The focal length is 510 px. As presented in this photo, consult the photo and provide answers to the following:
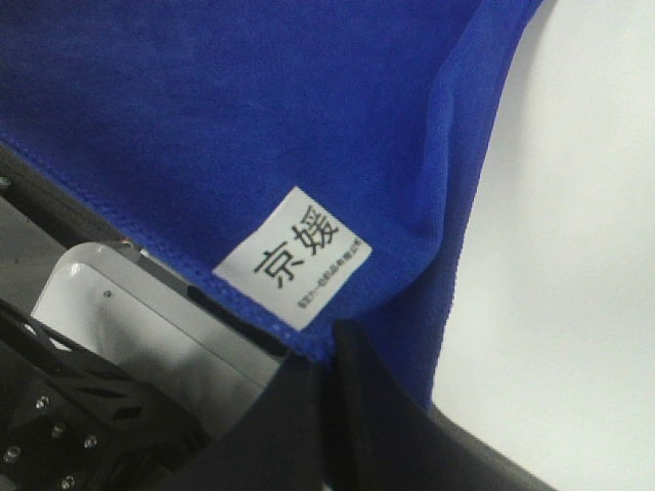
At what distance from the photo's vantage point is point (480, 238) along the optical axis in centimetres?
35.3

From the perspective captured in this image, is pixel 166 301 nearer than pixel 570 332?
No

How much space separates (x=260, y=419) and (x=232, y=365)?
0.424 m

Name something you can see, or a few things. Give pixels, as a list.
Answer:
- small white label (292, 256)

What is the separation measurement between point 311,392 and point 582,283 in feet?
0.995

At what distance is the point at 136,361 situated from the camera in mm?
508

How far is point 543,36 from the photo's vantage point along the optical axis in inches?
13.44

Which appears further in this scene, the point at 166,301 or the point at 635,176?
the point at 166,301

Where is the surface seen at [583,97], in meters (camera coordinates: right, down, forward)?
(0.167, -0.084, 0.336)

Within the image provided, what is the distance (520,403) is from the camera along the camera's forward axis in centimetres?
34.8

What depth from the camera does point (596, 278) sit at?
0.335m

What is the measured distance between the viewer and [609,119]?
33.2cm

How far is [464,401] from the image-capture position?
35.8 centimetres

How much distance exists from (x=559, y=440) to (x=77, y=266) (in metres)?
0.465

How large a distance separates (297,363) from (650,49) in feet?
1.117

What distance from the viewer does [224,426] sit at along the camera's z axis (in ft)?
1.591

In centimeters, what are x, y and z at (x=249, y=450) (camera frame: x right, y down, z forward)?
(-1.1, 3.0, 6.9)

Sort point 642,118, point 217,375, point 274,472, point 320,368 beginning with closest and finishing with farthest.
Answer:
point 274,472, point 320,368, point 642,118, point 217,375
